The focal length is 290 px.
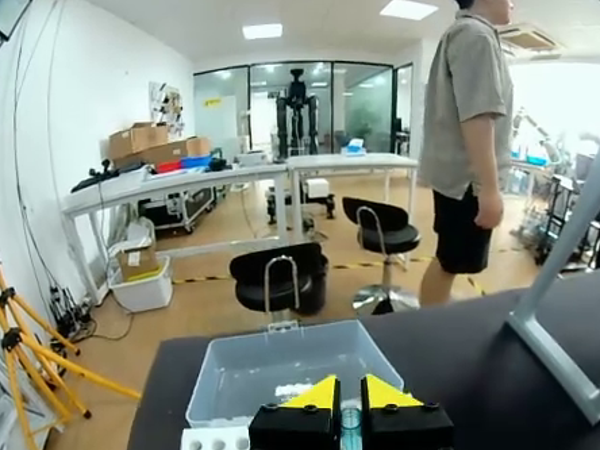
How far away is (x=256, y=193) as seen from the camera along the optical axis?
410.4cm

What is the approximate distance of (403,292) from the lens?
5.038ft

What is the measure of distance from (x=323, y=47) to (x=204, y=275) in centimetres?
484.5

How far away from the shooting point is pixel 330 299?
1639 millimetres

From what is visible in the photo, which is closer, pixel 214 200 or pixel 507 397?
pixel 507 397

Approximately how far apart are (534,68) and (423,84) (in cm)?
204.5

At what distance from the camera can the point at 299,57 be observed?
490.2 cm

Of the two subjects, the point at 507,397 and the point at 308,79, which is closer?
the point at 507,397

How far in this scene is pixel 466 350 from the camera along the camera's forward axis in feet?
0.729

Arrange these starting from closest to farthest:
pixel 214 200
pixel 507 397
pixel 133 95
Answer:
1. pixel 507 397
2. pixel 133 95
3. pixel 214 200

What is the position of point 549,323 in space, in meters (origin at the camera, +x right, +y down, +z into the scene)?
(0.291, 0.107, 0.228)

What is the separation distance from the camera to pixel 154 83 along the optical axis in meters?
3.287

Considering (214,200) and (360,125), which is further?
(360,125)

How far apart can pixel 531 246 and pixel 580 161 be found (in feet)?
3.382

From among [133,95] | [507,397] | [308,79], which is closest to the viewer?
[507,397]

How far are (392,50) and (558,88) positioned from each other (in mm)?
3108

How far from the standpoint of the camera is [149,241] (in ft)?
7.277

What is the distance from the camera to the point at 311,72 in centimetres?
508.7

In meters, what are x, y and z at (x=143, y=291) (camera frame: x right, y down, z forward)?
(-0.972, 0.357, 1.543)

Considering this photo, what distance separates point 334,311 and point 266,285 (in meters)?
0.723

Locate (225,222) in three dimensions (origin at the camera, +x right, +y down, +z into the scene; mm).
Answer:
(-821, -46, 3077)

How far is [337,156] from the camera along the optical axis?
1.887 meters

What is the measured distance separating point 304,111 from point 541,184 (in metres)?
3.273
